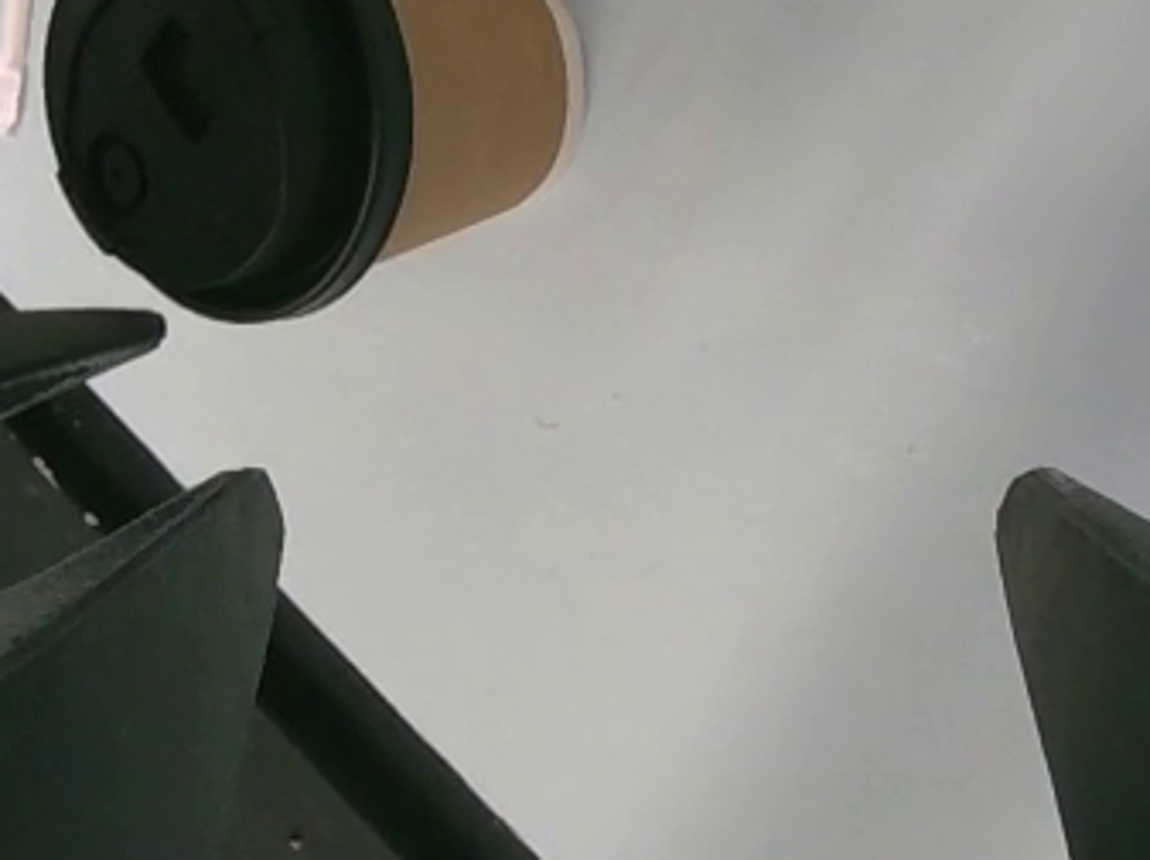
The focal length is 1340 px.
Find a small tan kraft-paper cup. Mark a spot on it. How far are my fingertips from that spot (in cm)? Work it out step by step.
Where the fingertips would meet: pixel (629, 473), depth ≈ 14.9 cm
Small tan kraft-paper cup: pixel (465, 80), depth ≈ 27.6 cm
Ahead = object depth - fingertip depth = 27.6 - 14.9 = 12.7 cm
Right of the fingertips ≈ -3.5 cm
Down from the fingertips ≈ -6.6 cm
Total distance = √(ahead² + right² + down²) = √(12.7² + (-3.5)² + (-6.6)²) = 14.7 cm
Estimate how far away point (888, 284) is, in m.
0.300
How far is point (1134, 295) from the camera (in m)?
0.274
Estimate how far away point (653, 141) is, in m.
0.324
